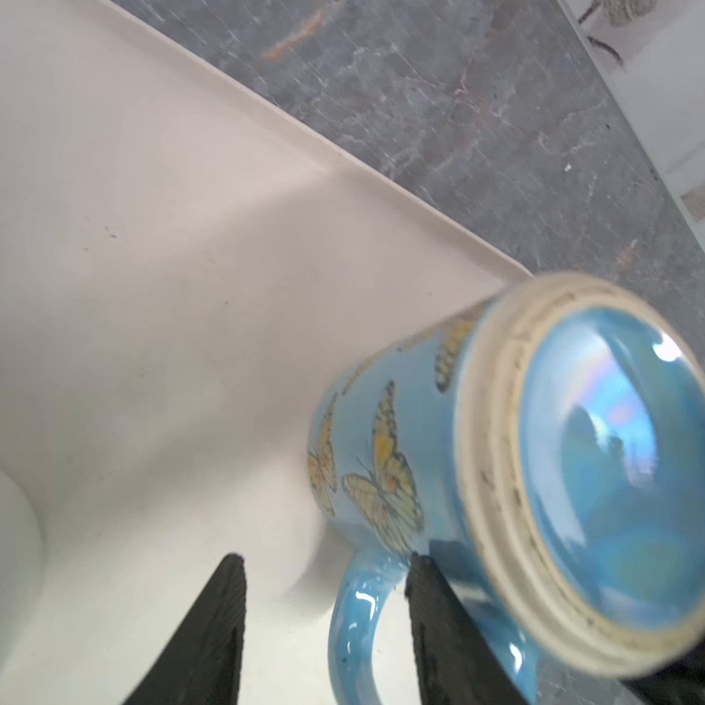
If the gripper were to line up with the beige tray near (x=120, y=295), would it shift left or right?
left
My hand camera: how far up or down to the butterfly mug from my aim, in inches?
up: 1.6
Advance the TCP 8 in along its approach direction: would it remain short of the beige tray?
No.
The beige tray relative to the end effector axis, up/down, as seen from the wrist camera, in inches?
up: 1.3
Give the lateral move that would center the gripper on the butterfly mug. Answer in inches.
right: 1.3
How far is the butterfly mug from where the picture was taken, in inches? Number only.
2.8
